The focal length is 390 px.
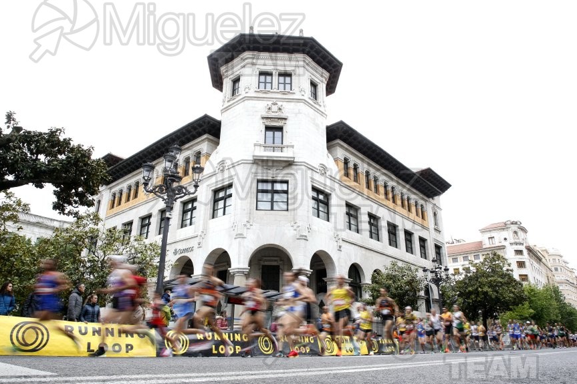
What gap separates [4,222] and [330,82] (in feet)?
77.0

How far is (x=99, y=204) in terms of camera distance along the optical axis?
39.0 meters

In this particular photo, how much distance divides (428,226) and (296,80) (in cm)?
2047

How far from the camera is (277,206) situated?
24673mm

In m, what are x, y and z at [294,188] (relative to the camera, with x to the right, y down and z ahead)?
(0.38, -0.22, 24.94)

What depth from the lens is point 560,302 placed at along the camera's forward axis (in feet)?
231

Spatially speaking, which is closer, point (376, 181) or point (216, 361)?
point (216, 361)

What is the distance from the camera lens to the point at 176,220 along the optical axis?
28521 millimetres

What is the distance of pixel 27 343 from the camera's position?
9.48 m

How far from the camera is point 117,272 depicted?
7.74m

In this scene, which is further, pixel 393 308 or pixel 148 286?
pixel 148 286

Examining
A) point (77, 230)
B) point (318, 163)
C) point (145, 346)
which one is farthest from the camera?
point (318, 163)

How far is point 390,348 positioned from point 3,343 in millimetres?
16236

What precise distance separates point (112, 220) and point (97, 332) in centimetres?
2707

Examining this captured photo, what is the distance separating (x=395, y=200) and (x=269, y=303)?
56.4ft

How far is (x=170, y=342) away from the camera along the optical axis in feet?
37.0

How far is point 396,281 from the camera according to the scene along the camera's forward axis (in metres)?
26.2

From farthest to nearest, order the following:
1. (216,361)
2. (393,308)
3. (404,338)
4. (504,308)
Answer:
(504,308), (404,338), (393,308), (216,361)

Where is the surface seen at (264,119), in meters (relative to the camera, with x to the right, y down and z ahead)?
(-1.63, -4.90, 26.63)

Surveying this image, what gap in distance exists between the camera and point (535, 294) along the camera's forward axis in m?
56.1

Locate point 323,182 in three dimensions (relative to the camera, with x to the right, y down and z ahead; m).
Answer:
(2.36, -0.64, 26.67)

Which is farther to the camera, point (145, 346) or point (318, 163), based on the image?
point (318, 163)

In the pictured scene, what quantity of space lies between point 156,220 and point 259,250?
10167 mm
